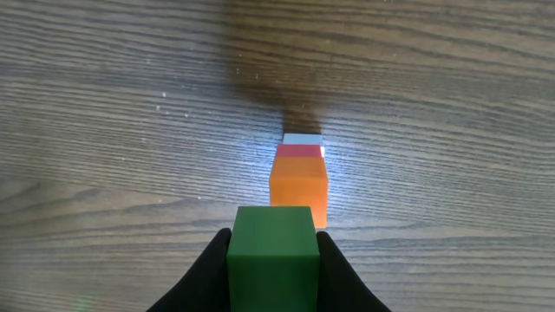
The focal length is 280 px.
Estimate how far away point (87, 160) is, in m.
0.216
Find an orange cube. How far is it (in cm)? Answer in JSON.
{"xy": [299, 174], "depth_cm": 13.1}
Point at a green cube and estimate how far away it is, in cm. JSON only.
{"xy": [272, 252], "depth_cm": 7.7}
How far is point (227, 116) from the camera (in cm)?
19.6
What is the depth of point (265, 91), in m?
0.188
